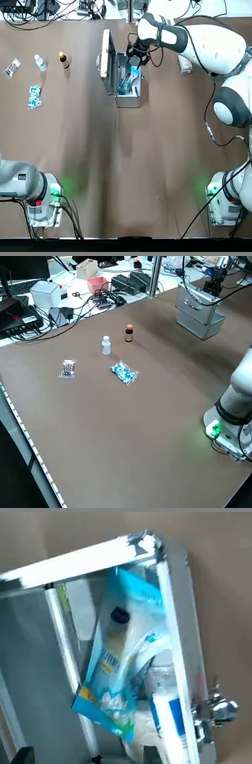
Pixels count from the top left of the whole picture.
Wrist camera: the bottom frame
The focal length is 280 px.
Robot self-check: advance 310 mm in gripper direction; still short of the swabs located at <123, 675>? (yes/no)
no
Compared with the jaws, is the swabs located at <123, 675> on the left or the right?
Right, I think.
